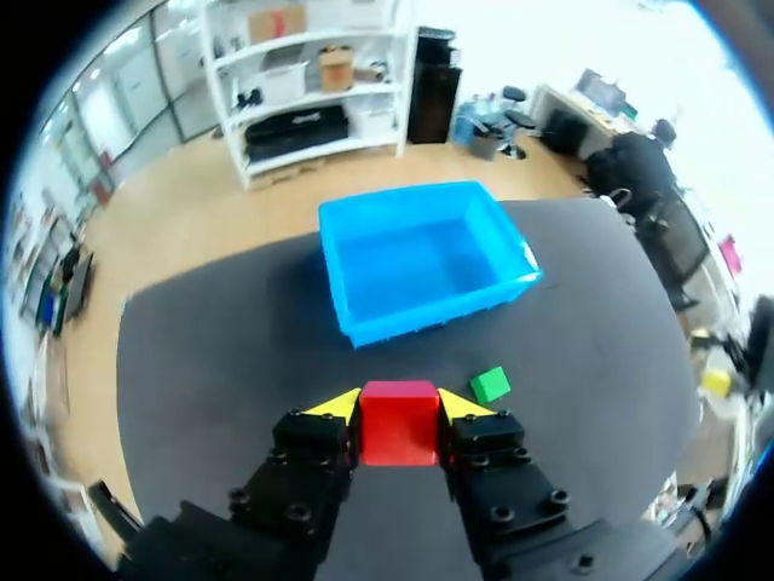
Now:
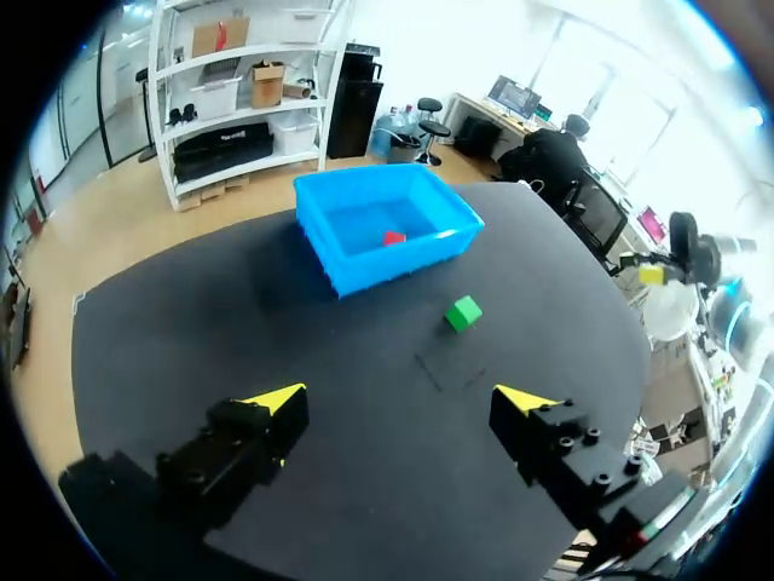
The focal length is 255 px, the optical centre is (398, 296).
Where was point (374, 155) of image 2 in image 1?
[455, 144]
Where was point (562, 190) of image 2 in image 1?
[647, 202]
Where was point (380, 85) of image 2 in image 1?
[458, 70]
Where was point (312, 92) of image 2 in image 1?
[386, 76]
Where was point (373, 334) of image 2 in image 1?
hidden
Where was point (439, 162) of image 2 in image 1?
[524, 156]
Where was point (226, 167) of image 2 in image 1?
[299, 149]
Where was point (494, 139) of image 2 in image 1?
[581, 137]
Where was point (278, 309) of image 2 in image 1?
[296, 349]
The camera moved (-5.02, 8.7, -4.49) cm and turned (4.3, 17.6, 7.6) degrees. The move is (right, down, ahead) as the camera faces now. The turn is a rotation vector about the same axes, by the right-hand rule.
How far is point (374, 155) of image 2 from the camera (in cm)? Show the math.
Match in image 1: (455, 144)
Lens distortion: too large to triangulate
Depth ≈ 198.2 cm
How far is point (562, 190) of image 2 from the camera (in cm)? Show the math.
Match in image 1: (647, 202)
Lens distortion: too large to triangulate
Depth ≈ 144.6 cm
